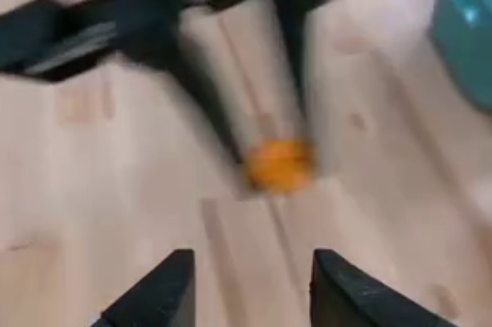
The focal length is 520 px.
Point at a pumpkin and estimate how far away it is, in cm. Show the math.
Location: (276, 161)
Endpoints: (245, 165), (311, 165)
Size in pixels = 311 - 245 = 66 px
True size ≈ 2.6 cm
Depth = focal length * true size / size in pixels = 520 * 2.6 / 66 = 20.5 cm
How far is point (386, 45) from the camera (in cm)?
42.3
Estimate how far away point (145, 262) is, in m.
0.312
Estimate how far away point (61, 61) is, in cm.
20.2
